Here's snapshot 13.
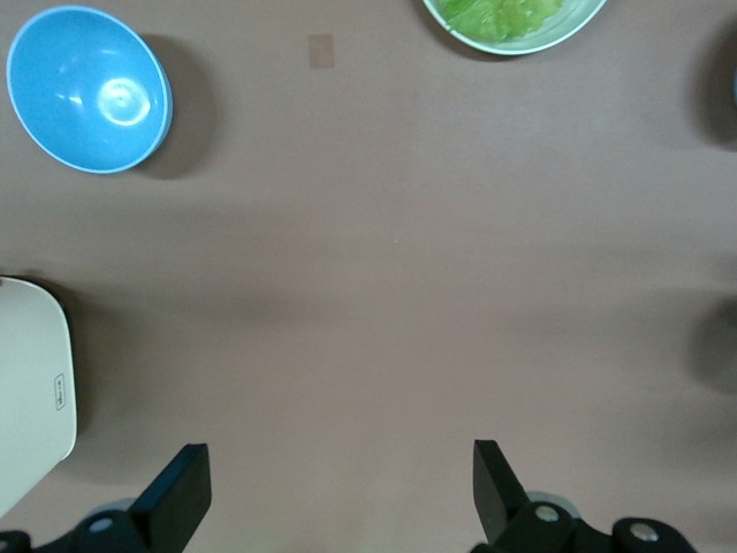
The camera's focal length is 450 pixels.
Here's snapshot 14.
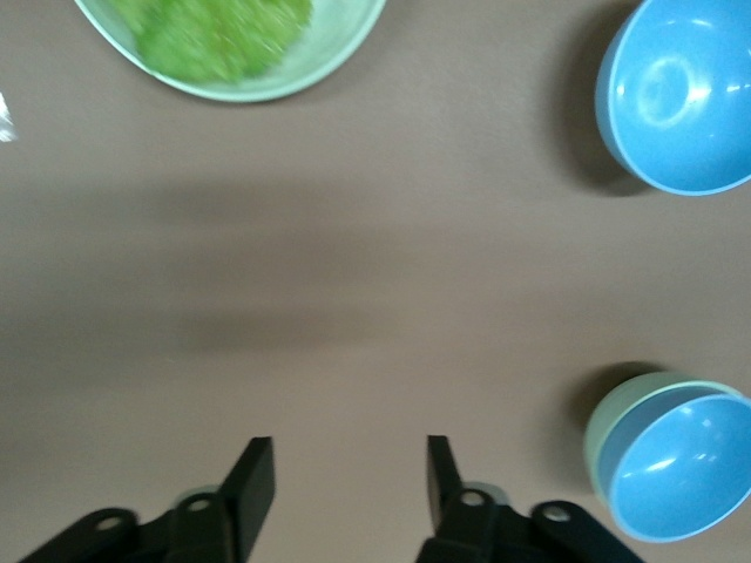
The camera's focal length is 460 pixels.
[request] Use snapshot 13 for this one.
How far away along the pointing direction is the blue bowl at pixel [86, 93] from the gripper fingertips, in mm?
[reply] 277 millimetres
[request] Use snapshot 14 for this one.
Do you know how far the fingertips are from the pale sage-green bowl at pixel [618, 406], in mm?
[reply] 271 millimetres
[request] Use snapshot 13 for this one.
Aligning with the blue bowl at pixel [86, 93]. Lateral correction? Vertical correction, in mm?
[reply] Left: 262 millimetres, up: 218 millimetres
